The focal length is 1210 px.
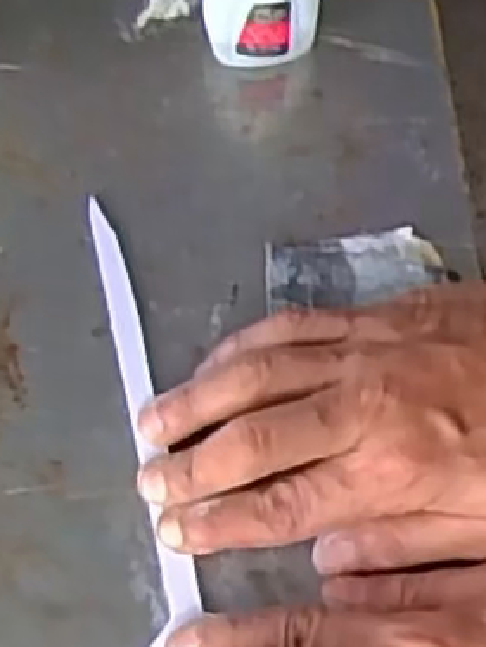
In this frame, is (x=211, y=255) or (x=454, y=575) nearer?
(x=454, y=575)

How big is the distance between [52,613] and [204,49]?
0.767 feet

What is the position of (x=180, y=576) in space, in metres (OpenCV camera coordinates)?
(-0.021, 0.086, 0.410)

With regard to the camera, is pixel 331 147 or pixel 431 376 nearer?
pixel 431 376

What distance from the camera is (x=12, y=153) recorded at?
480 mm

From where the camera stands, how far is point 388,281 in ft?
1.490

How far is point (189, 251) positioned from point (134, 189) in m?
0.034

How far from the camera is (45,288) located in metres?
0.456

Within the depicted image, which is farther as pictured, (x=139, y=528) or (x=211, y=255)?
(x=211, y=255)

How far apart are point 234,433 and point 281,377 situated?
2.7 cm

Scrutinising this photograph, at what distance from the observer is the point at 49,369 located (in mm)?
444

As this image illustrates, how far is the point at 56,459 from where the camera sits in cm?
43.0

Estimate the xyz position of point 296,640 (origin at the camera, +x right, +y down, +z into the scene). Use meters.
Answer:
(0.017, 0.100, 0.384)

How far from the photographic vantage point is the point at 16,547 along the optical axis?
0.415 metres

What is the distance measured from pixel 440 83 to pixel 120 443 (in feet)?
0.647

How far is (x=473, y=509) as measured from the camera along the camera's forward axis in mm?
388

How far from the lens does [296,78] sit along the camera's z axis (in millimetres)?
490

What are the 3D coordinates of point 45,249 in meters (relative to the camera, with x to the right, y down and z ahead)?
(-0.075, -0.028, 0.462)

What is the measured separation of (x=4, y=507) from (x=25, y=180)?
5.15 inches

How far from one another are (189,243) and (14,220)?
6.8 centimetres

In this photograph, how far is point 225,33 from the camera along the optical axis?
482mm
